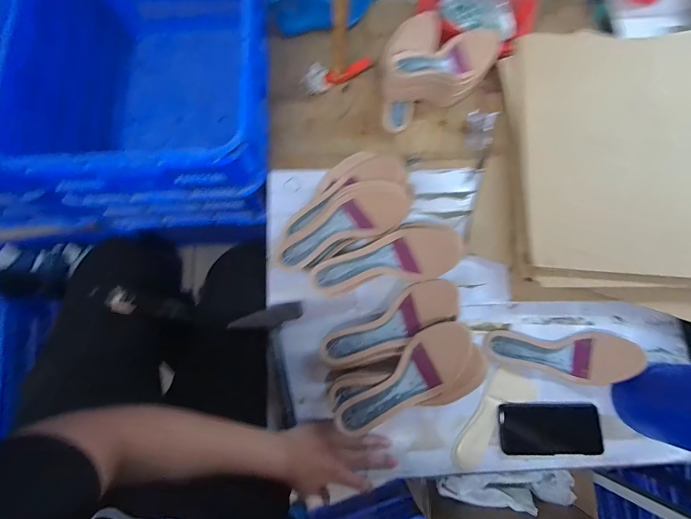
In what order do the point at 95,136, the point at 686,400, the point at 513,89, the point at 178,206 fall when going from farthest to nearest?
the point at 95,136 > the point at 178,206 > the point at 513,89 > the point at 686,400

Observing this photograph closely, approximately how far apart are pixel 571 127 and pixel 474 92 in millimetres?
222

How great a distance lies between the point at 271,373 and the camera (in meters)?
0.588

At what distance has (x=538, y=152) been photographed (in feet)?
2.237

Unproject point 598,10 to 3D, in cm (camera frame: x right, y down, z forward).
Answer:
(58.0, -57.2, 78.9)

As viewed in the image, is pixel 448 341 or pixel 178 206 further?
pixel 178 206

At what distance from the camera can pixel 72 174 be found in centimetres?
62.5

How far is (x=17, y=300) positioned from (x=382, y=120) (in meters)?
1.218

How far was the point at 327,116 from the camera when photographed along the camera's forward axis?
0.731 metres

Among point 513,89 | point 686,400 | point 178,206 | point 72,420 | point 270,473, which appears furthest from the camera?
point 178,206

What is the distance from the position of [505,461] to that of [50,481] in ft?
2.011

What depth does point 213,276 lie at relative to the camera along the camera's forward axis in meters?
0.665

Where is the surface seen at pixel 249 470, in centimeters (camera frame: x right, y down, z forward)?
(-12.1, 26.6, 43.3)

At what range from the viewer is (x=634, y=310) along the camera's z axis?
0.620m

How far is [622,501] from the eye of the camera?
3.582 ft

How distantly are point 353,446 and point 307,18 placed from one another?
2.729 feet

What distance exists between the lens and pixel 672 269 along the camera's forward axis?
0.552 m

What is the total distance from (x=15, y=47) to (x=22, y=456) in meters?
0.701

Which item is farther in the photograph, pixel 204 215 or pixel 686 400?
pixel 204 215

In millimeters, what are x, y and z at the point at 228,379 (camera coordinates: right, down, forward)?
(-237, 243, 699)

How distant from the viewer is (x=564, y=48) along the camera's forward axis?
64.8cm

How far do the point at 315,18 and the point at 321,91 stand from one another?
0.152m
